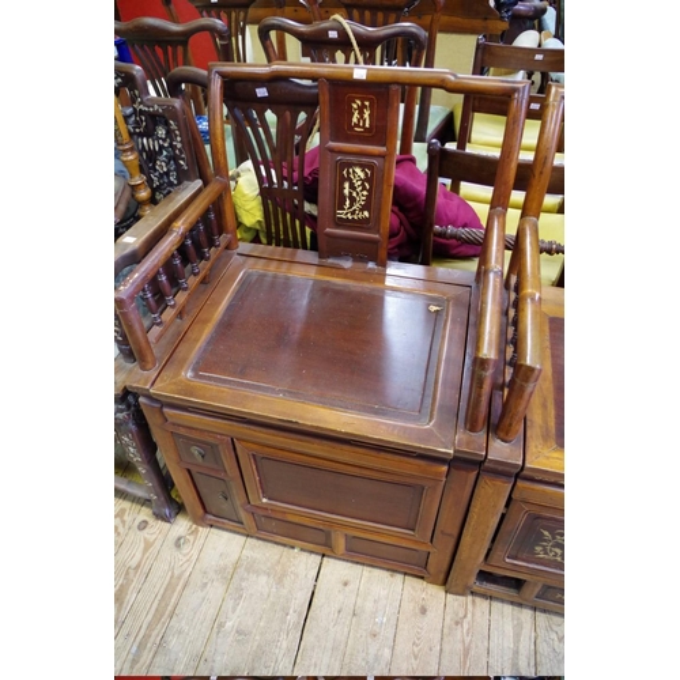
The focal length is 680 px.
### What depth does the camera see the dark wood furniture at 520,441 at?
118 centimeters

### Depth difference? the spot at 199,584 vs. the spot at 280,374.
21 centimeters

### How far away does the spot at 329,181 sit from the point where this was shot?
143 centimeters

### I'd like the distance from the camera to the carved chair back at 358,139.
137 centimeters

